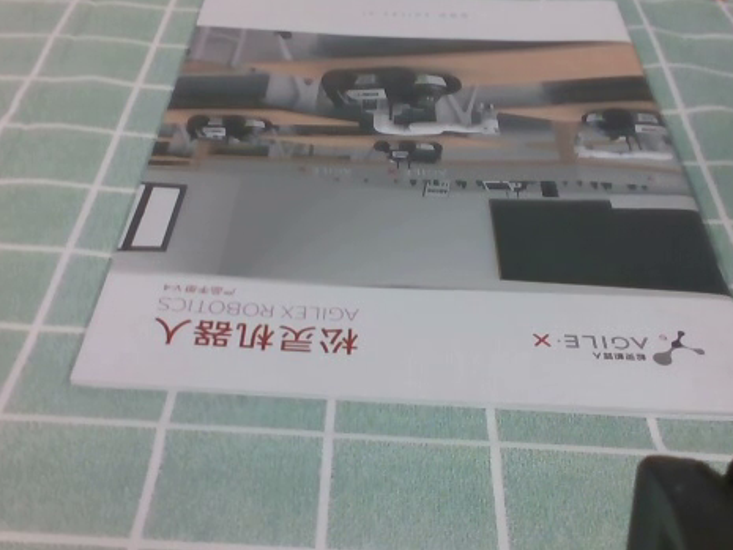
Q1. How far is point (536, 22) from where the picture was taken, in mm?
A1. Approx. 514 mm

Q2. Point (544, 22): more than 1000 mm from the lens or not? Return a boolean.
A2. False

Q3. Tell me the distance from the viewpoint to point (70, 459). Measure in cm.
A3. Approx. 29.5 cm

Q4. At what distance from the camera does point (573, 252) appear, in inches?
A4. Approx. 14.3 in

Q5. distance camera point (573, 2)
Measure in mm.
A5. Approx. 532 mm

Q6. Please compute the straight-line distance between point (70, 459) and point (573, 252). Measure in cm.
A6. Approx. 19.4 cm

